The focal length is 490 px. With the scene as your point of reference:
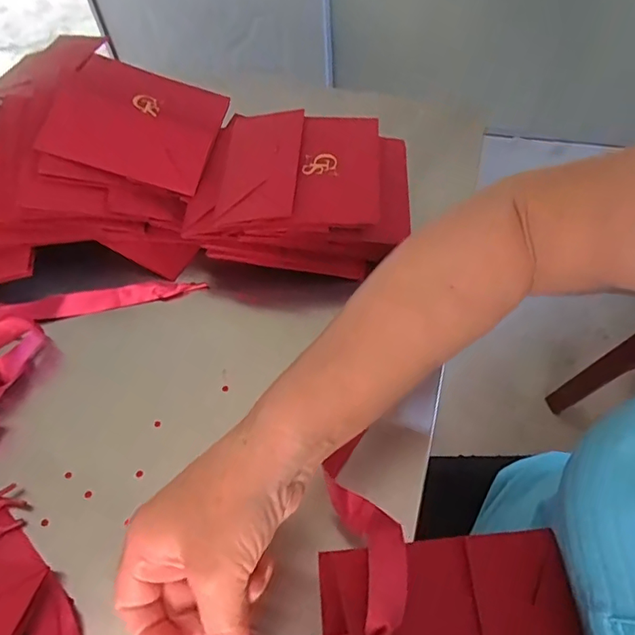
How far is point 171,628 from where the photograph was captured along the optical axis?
24.3cm

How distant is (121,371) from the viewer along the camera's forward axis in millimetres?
391

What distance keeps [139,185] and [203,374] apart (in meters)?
0.183

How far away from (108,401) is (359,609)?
0.250 meters

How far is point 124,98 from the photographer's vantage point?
477mm

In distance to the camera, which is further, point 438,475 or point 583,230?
point 438,475

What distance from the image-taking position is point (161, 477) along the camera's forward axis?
347 mm

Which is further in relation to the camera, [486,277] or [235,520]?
[486,277]

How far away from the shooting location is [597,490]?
0.224 meters

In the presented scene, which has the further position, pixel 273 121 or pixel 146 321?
pixel 273 121

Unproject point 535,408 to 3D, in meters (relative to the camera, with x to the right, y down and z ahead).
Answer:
(0.542, 0.225, 1.222)

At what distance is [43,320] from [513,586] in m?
0.412

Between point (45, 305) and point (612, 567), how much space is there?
0.454m

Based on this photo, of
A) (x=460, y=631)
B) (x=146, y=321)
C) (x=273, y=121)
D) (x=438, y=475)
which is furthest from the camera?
(x=438, y=475)

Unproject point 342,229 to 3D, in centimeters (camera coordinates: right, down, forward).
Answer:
(2.1, -7.2, 40.5)

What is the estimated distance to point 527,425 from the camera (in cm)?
119.4

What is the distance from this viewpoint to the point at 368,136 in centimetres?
46.3

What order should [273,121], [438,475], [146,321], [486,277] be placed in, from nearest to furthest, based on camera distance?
[486,277] → [146,321] → [273,121] → [438,475]

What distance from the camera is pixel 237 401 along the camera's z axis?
1.236ft

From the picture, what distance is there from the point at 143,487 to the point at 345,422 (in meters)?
0.169

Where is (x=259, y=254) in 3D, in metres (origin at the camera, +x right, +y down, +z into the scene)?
(-0.051, -0.056, 0.431)

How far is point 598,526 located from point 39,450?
0.363m

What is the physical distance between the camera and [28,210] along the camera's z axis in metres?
0.429
